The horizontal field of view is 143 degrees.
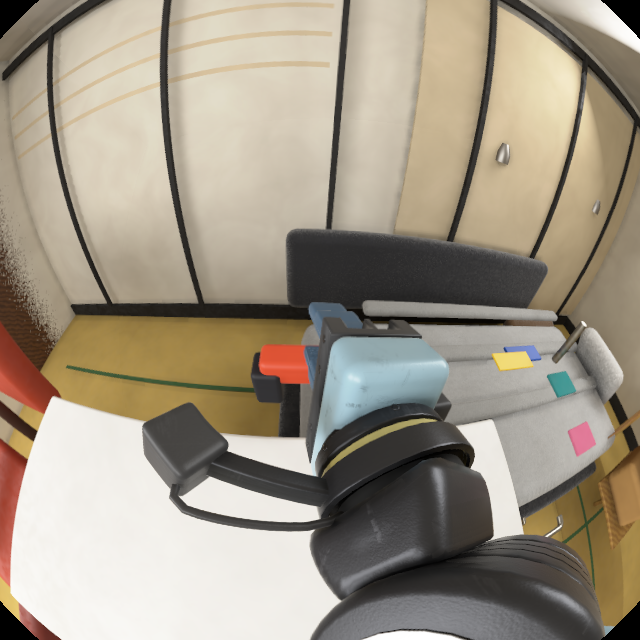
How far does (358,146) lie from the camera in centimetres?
107.7

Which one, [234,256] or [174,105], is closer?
[174,105]

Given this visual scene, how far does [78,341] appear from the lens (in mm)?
1509

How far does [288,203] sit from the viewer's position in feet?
4.237

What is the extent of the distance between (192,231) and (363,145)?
1087 millimetres

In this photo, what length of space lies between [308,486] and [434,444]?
0.146 ft

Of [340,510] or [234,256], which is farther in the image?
[234,256]

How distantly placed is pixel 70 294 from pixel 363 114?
8.960ft

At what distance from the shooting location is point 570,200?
42.35 inches

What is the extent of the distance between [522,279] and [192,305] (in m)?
2.423

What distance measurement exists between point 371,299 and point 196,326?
4.117 ft

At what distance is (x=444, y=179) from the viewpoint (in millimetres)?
1133

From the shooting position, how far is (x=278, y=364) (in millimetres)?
339

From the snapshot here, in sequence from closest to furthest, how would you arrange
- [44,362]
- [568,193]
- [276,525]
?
1. [276,525]
2. [568,193]
3. [44,362]

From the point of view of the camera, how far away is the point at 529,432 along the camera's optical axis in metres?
0.763

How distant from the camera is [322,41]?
2.217 ft

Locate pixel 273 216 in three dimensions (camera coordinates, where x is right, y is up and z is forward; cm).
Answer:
(-26.0, 57.9, 134.1)

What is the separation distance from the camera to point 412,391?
0.313 feet

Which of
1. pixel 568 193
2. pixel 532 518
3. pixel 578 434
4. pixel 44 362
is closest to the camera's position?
pixel 578 434

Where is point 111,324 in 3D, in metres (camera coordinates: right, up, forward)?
(-1.779, -0.038, 1.685)

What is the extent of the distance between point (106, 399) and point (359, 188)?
2.022 m

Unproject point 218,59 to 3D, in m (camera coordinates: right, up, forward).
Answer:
(-0.483, 1.239, 0.695)
